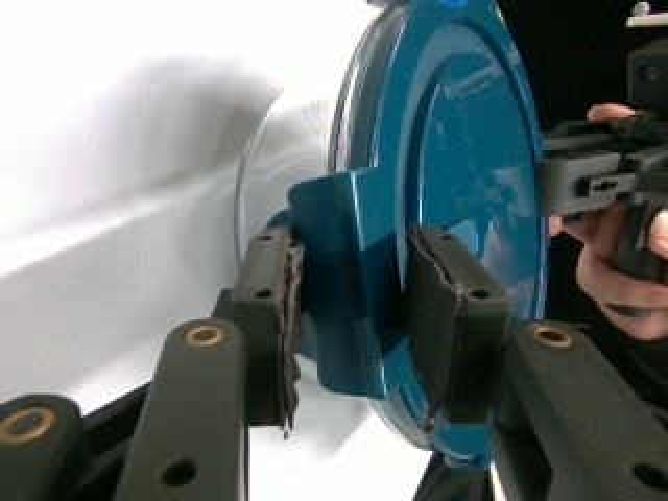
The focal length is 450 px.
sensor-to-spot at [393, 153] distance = 4.1 inches.
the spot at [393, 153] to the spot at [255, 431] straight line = 4.2 inches.
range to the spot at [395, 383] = 4.0 inches.
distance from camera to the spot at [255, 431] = 6.0 inches.
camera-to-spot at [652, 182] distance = 7.9 inches.
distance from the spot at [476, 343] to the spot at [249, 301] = 1.5 inches.
